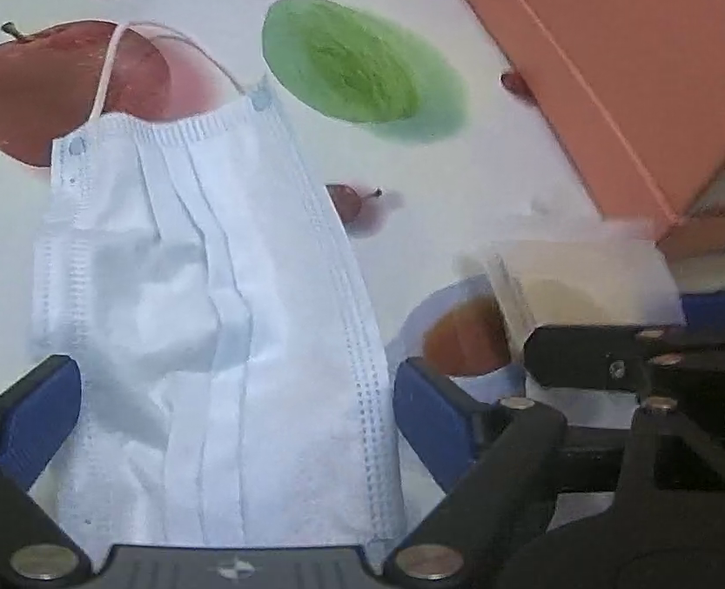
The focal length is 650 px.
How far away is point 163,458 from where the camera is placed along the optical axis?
15.7cm

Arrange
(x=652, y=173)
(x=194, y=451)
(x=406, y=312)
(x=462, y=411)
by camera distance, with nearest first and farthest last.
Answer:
(x=462, y=411), (x=194, y=451), (x=406, y=312), (x=652, y=173)

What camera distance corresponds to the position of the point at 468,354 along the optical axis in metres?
0.218

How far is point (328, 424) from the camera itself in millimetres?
170

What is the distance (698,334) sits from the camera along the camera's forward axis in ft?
0.497

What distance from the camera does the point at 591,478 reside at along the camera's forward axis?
9.1 cm

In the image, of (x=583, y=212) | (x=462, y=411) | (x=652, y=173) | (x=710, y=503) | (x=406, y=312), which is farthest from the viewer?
(x=583, y=212)

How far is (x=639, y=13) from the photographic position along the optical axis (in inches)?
9.11

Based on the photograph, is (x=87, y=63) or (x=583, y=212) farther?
(x=583, y=212)

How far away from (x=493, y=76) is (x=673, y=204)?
11.7 centimetres

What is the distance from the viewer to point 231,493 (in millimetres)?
156

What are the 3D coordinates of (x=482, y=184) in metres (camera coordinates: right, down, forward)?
(0.050, -0.044, 0.263)

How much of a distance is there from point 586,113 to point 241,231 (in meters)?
0.171

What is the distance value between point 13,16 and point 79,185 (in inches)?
4.73

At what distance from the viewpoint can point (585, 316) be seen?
205 millimetres

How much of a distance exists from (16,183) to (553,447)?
19.5 centimetres

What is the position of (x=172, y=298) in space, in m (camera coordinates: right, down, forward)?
(-0.052, 0.002, 0.176)

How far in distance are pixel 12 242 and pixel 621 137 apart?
24.0cm

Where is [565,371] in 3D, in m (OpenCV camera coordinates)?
(0.059, 0.023, 0.182)

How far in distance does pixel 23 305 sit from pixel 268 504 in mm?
98

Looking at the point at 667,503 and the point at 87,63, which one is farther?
the point at 87,63

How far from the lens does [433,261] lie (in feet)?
0.770

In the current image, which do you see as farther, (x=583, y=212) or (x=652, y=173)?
(x=583, y=212)
